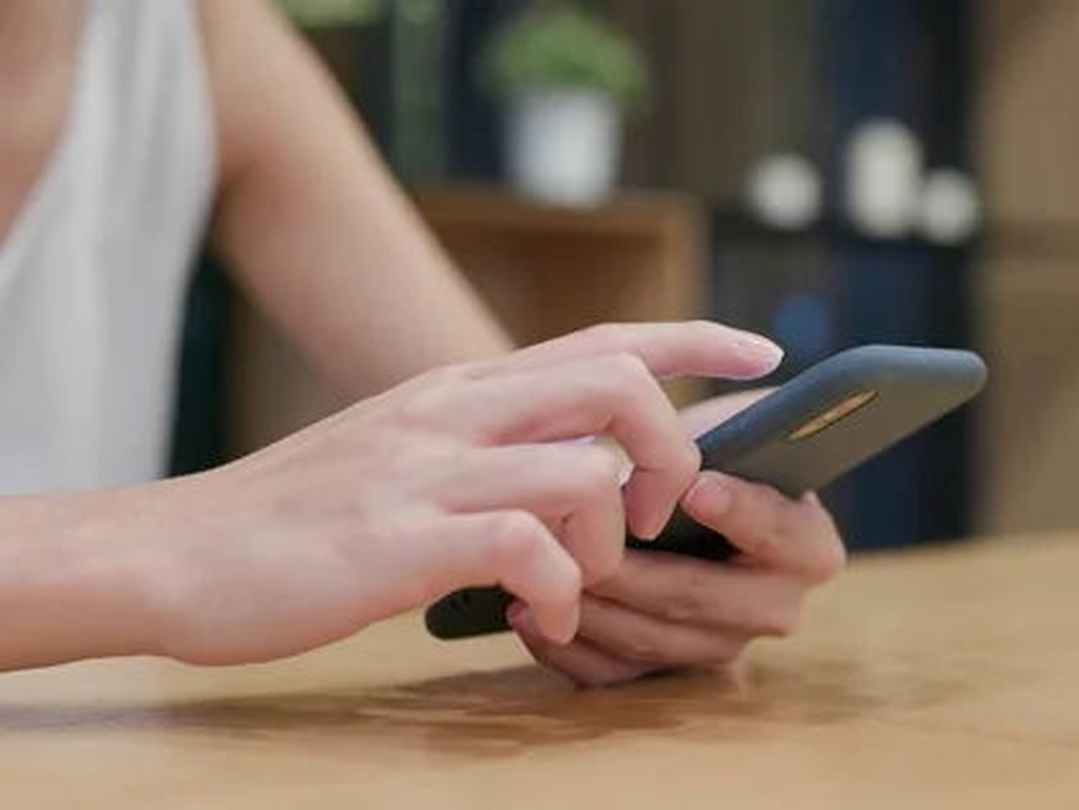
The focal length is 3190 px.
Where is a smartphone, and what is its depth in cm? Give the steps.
Pixel: (785, 449)
Edges: (436, 634), (970, 352)
Apparent size = √((970 − 436)² + (634 − 352)²) = 604 px
Real size ≈ 14.9 cm
Depth = focal length × real size / apparent size = 3190 × 14.9 / 604 = 78.7 cm
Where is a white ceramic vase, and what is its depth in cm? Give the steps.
Pixel: (562, 144)
Edges: (503, 116), (616, 173)
Apparent size = √((616 − 503)² + (173 − 116)²) = 127 px
Real size ≈ 8.9 cm
Depth = focal length × real size / apparent size = 3190 × 8.9 / 127 = 223.6 cm
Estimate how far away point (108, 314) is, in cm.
119.3
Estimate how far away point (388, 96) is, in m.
2.107
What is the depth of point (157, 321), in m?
1.218
